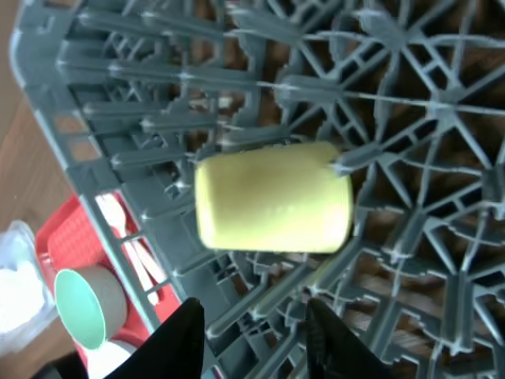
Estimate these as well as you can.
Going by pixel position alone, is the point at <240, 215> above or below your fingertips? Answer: In the picture, the point at <240, 215> is above the fingertips.
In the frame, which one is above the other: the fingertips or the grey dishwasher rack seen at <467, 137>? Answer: In the frame, the grey dishwasher rack seen at <467, 137> is above the fingertips.
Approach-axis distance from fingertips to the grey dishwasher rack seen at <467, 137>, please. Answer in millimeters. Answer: 131 millimeters along the approach axis.
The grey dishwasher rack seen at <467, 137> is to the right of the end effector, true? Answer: Yep.
